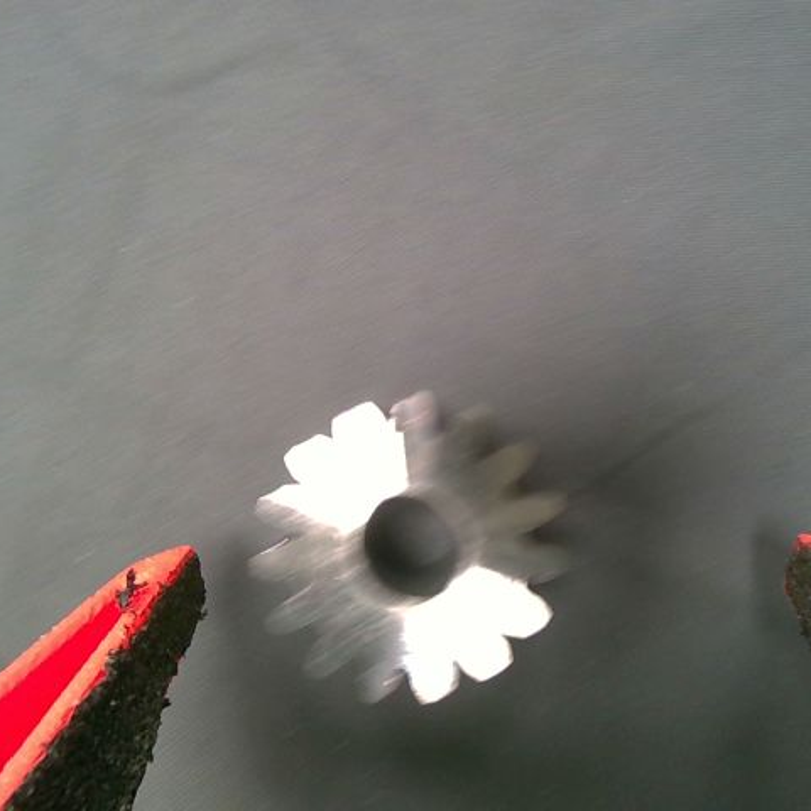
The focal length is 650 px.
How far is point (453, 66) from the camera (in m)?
0.11
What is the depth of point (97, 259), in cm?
11.3
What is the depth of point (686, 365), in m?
0.11
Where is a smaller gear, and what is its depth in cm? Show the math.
Position in the image: (396, 598)
Opposite edges: (327, 436), (496, 674)
Apparent span = sqrt((496 - 327)^2 + (674 - 436)^2) = 292 px
Real span ≈ 4.6 cm
Depth = focal length * real span / apparent span = 650 * 4.6 / 292 = 10.2 cm
